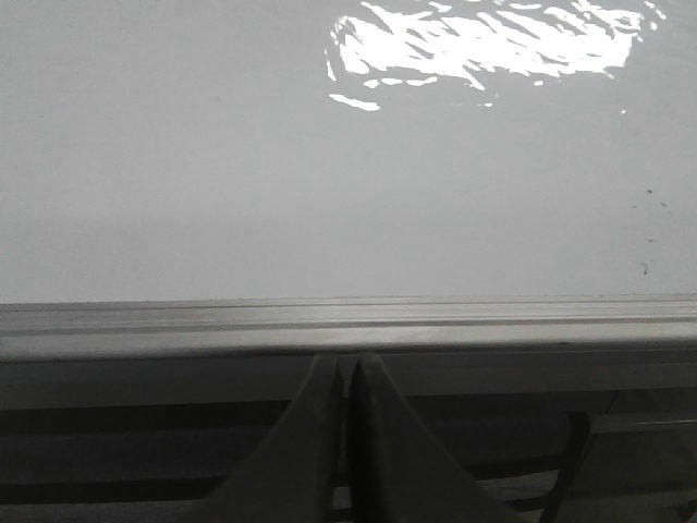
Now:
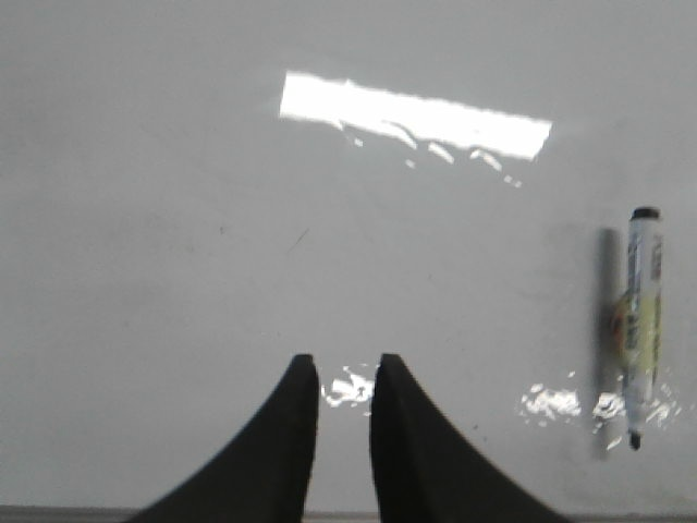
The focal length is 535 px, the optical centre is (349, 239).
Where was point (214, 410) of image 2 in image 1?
[333, 193]
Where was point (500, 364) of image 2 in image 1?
[671, 123]
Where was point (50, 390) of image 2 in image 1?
[153, 179]
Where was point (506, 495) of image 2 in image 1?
on the gripper
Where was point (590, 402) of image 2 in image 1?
out of view
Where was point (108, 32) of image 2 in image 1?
out of view
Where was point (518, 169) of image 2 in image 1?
out of view
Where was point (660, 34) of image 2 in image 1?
out of view
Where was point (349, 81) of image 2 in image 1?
out of view
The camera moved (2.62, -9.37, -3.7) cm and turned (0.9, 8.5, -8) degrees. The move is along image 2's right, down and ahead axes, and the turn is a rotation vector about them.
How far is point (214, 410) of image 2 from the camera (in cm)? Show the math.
Same point in image 1: (333, 193)
Lens distortion: small
Without the rotation = (333, 193) rotated by (-0.9, -8.5, 8) degrees = (259, 193)
Shift in y = 193 − 410 = -217 px
Pixels from centre = 193 − 239 = -46 px
Depth = (focal length × move down − pixels from centre × move ahead) ÷ shift = (535 × (-9.37) − (-46) × (-3.7)) ÷ (-217) = (-5012.95 − 170.2) ÷ (-217) = -5183.15 ÷ (-217) = 23.9 cm
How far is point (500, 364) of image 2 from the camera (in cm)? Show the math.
Same point in image 1: (671, 123)
Lens distortion: small
Without the rotation = (671, 123) rotated by (-0.9, -8.5, 8) degrees = (582, 177)
Shift in y = 177 − 364 = -187 px
Pixels from centre = 177 − 239 = -62 px
Depth = (focal length × move down − pixels from centre × move ahead) ÷ shift = (535 × (-9.37) − (-62) × (-3.7)) ÷ (-187) = (-5012.95 − 229.4) ÷ (-187) = -5242.35 ÷ (-187) = 28.0 cm
